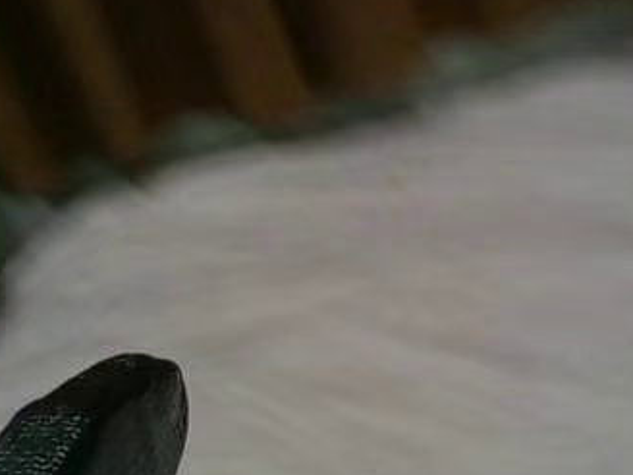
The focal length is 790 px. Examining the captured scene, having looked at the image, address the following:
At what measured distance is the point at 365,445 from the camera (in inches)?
19.39

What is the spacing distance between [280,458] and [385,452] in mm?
71

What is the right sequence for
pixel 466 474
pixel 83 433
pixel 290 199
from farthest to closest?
pixel 290 199 → pixel 466 474 → pixel 83 433

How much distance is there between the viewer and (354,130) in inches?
38.08

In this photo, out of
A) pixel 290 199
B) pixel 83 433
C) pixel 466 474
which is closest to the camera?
pixel 83 433

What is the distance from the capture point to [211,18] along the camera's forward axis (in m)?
0.880

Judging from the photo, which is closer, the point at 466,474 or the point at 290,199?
the point at 466,474

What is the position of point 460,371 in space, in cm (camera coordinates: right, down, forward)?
(10.0, 9.3, 52.9)

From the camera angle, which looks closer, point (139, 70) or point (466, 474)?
point (466, 474)

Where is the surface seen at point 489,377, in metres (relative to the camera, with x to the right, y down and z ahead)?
(0.117, 0.095, 0.515)

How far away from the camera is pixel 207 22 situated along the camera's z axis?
88.5 centimetres

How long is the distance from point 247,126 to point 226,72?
0.071 m

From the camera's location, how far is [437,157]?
0.856 meters

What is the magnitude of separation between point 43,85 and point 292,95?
0.288m

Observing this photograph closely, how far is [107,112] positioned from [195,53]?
124 mm

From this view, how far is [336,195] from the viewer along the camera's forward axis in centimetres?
84.0

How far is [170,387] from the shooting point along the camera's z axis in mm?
100

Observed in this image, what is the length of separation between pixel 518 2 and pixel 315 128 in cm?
28.3

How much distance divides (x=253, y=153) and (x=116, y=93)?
0.572ft

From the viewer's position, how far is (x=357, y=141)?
0.937 meters

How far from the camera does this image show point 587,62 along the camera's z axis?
37.91 inches

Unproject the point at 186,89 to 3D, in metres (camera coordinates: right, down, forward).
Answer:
(-0.154, -0.175, 0.966)
